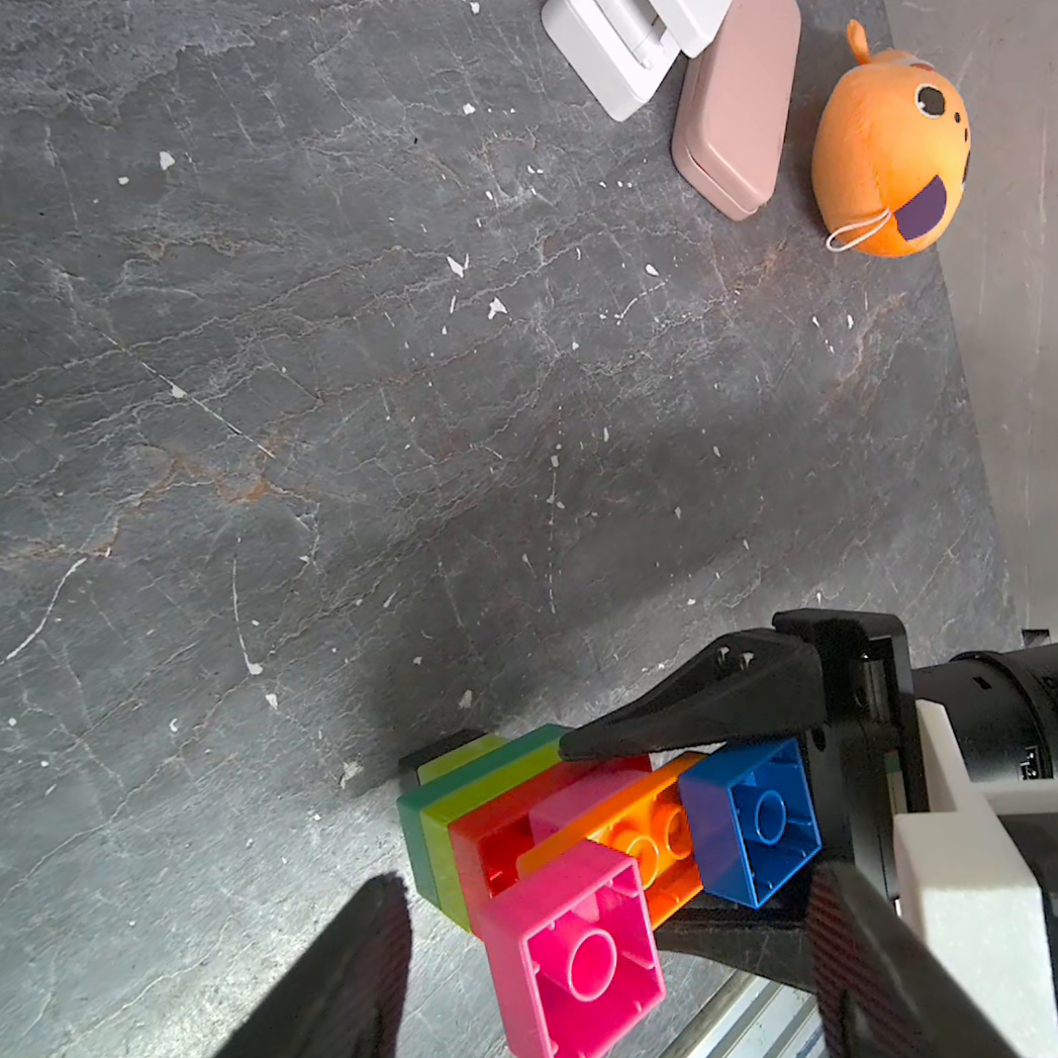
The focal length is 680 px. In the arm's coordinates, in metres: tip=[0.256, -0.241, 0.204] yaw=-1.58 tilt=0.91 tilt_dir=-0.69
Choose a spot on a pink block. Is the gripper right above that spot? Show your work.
Pink block: pixel (588, 856)
Spot straight below the gripper: (277, 775)
Offset right in the picture ≈ 0.034 m
Offset up in the picture ≈ -0.006 m
Picture right, in the arm's axes = (cos(yaw), sin(yaw)) = (cos(-1.58), sin(-1.58)) = (-0.009, -1.000)
Picture up, in the arm's axes = (-sin(yaw), cos(yaw)) = (1.000, -0.009)
Move = offset right × picture right + offset up × picture up = 0.034 × (-0.009, -1.000) + (-0.006) × (1.000, -0.009) = (-0.006, -0.034) m
New position = tip + move = (0.256, -0.241) + (-0.006, -0.034) = (0.250, -0.275) m
Length of the move = √((-0.006)² + (-0.034)²) = 0.035 m
Lined up (within 0.02 m)? 0.035 ≥ 0.02, so no
